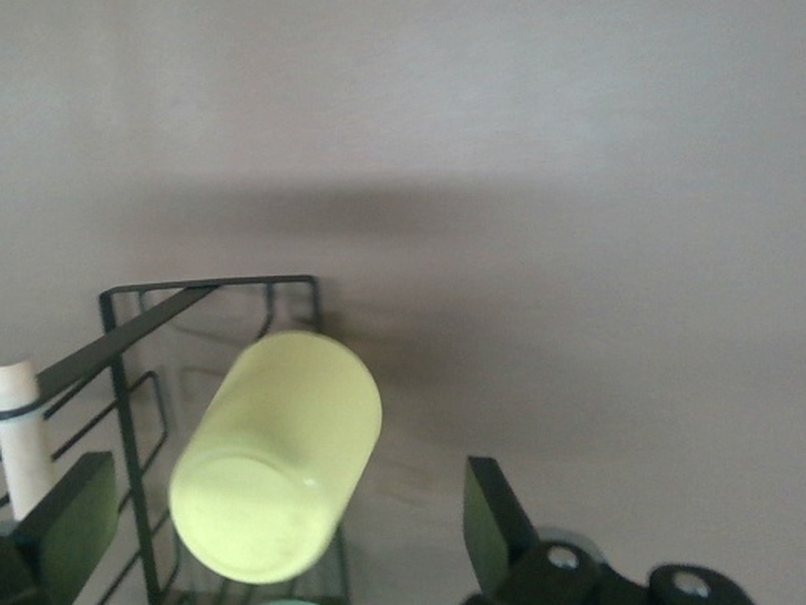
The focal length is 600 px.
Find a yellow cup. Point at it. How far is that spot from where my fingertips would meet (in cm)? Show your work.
Where the fingertips would meet: pixel (295, 469), depth ≈ 16.4 cm
Yellow cup: pixel (284, 527), depth ≈ 19.7 cm
Ahead = object depth − fingertip depth = 19.7 − 16.4 = 3.3 cm
Right of the fingertips ≈ -0.6 cm
Down from the fingertips ≈ 3.2 cm
Distance = √(ahead² + right² + down²) = √(3.3² + (-0.6)² + 3.2²) = 4.6 cm
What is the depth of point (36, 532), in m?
0.113
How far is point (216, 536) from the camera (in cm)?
20.1
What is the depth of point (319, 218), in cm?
33.1
